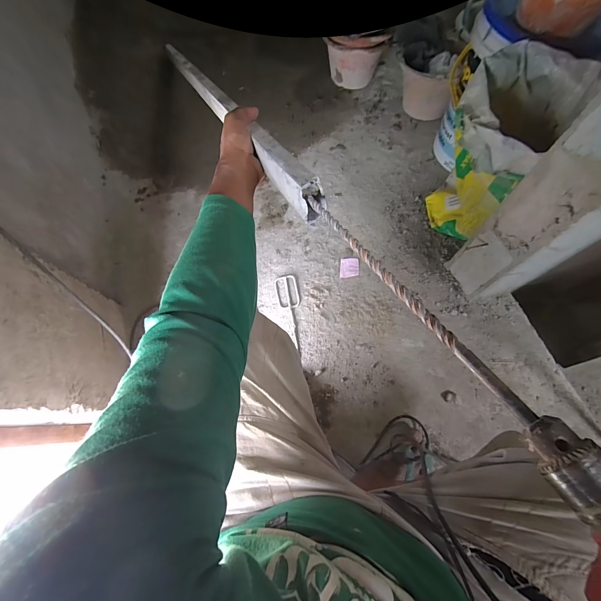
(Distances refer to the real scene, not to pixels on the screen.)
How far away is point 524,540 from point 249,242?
1.538 feet

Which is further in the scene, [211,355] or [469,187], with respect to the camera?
[469,187]

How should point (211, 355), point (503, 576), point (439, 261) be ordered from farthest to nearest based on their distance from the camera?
point (439, 261) > point (503, 576) > point (211, 355)

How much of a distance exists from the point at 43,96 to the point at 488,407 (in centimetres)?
151.7

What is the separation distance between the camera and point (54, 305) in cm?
57.6

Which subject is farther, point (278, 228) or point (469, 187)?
point (278, 228)

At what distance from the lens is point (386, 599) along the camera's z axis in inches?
8.91

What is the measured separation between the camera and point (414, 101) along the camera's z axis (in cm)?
105.5

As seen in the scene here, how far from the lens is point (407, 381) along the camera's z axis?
74.0 centimetres

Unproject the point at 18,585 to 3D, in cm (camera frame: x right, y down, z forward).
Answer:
(-9.7, 9.8, 10.0)

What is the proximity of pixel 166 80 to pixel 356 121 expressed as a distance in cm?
80.0

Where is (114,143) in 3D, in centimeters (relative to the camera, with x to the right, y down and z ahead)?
(-70.3, -59.5, 110.5)

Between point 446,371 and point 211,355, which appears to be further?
point 446,371

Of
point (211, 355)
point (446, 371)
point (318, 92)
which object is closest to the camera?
point (211, 355)

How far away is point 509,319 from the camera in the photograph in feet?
2.586

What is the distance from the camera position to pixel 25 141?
71.7cm

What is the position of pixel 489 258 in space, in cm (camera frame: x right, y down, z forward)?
(44.2, -9.9, 68.3)

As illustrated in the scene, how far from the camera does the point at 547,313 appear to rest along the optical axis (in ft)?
3.213

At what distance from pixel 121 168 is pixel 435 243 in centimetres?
111.4

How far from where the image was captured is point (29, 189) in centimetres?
69.6

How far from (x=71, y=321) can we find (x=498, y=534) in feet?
2.571

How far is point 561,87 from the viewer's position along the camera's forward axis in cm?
58.7

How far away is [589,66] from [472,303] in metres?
0.527
